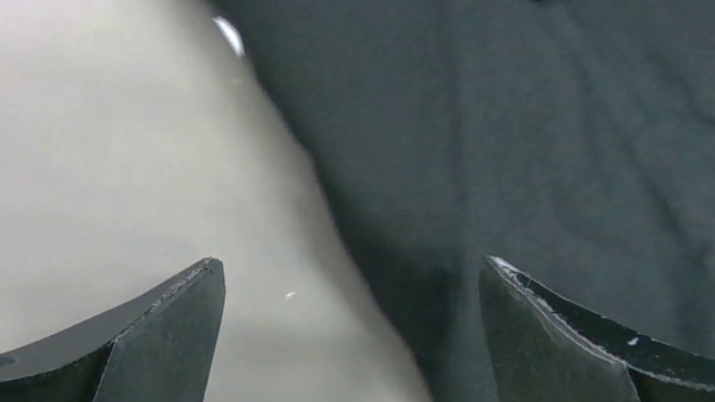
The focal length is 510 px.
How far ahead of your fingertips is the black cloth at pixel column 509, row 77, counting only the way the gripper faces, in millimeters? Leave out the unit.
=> 69
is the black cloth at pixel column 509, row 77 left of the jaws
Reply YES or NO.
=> NO
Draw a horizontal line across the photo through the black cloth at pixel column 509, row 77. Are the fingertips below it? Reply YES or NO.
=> YES
